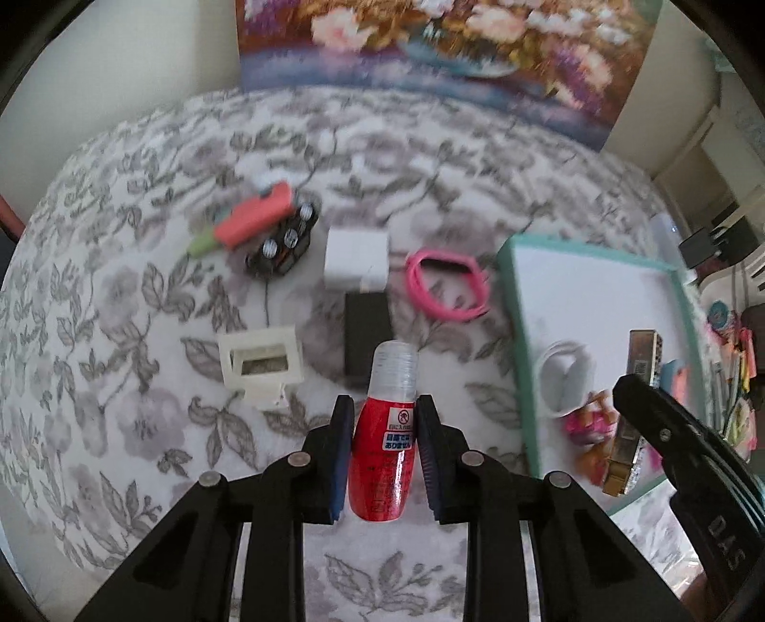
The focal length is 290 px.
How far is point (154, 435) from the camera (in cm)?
15.8
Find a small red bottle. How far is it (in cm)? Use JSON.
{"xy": [382, 445], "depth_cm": 10.2}
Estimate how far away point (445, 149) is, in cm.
26.8
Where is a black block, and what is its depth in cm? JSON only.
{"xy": [365, 335], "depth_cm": 15.9}
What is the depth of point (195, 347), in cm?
18.3
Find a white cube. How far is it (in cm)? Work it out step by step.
Location: (356, 266)
Edges: (324, 258), (389, 261)
Size in the image = √((389 - 324)² + (261 - 258)²) = 65 px
Actual size ≈ 4.3 cm
Depth = focal length × actual size / size in the image = 290 × 4.3 / 65 = 19.2 cm
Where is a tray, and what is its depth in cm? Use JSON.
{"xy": [514, 306], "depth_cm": 19.3}
